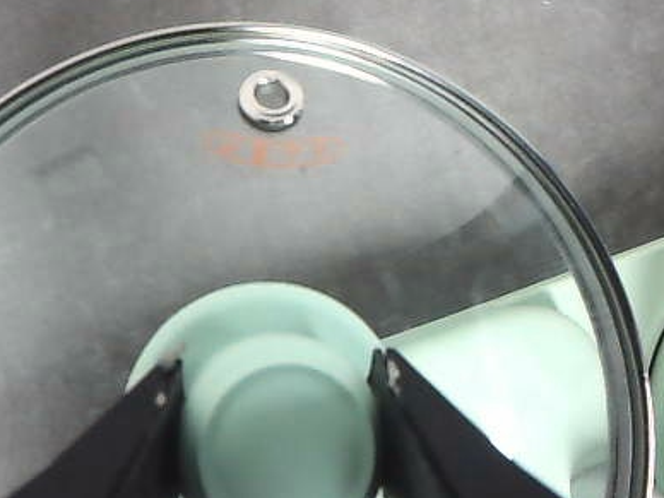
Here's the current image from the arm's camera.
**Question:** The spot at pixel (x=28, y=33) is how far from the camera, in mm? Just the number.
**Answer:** 355

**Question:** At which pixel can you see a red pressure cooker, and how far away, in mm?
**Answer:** red pressure cooker not visible

